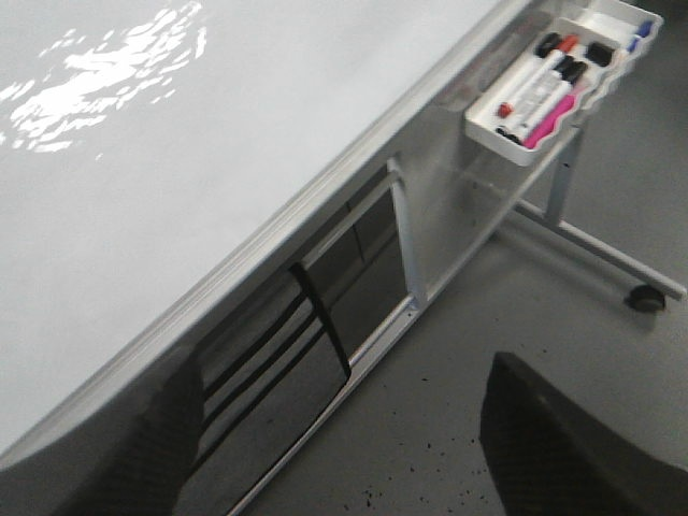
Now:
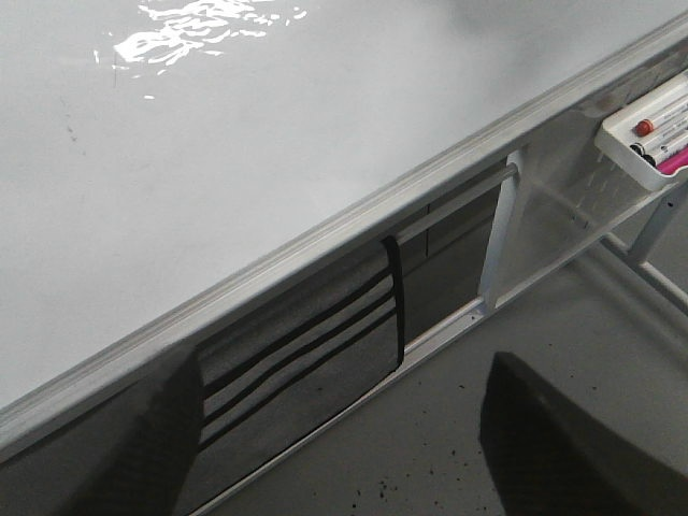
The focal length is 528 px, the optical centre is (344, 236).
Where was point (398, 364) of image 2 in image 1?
[347, 377]
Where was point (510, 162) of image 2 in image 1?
[391, 169]
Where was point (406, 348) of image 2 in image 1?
[351, 360]
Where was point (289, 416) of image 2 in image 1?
[247, 455]
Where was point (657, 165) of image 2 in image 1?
[522, 142]
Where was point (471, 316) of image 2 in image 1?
[407, 313]
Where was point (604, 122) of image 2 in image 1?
[467, 113]
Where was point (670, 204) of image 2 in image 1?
[566, 165]
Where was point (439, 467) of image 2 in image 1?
[419, 462]
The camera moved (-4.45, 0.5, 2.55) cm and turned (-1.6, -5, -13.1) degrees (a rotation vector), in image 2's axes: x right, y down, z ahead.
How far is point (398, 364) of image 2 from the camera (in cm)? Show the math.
Match in image 1: (347, 377)
Lens distortion: small
With the camera's turn undone = (347, 377) rotated by (1.6, 5, 13.1) degrees = (362, 364)
Parallax in x = 362 − 398 = -36 px
Pixels from centre = 362 − 344 = 18 px
Depth = (focal length × move right − pixels from centre × move ahead) ÷ parallax = (528 × (-4.45) − 18 × 2.55) ÷ (-36) = (-2349.6 − 45.9) ÷ (-36) = -2395.5 ÷ (-36) = 66.5 cm
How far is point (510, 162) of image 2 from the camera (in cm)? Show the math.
Match in image 1: (391, 169)
Lens distortion: small
With the camera's turn undone = (391, 169) rotated by (1.6, 5, 13.1) degrees = (454, 171)
Parallax in x = 454 − 510 = -56 px
Pixels from centre = 454 − 344 = 110 px
Depth = (focal length × move right − pixels from centre × move ahead) ÷ parallax = (528 × (-4.45) − 110 × 2.55) ÷ (-56) = (-2349.6 − 280.5) ÷ (-56) = -2630.1 ÷ (-56) = 47.0 cm
